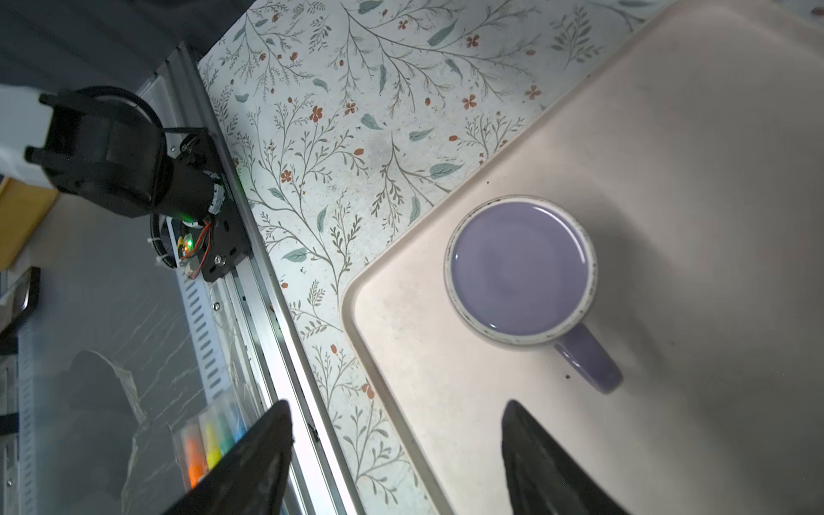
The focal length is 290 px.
The purple mug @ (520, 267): left or right of the hand?
Right
The purple mug — how far ahead of the fingertips along the approach axis?
Approximately 0.059 meters
To have my jaws aim straight at the purple mug, which way in my camera view: up or down?
Up
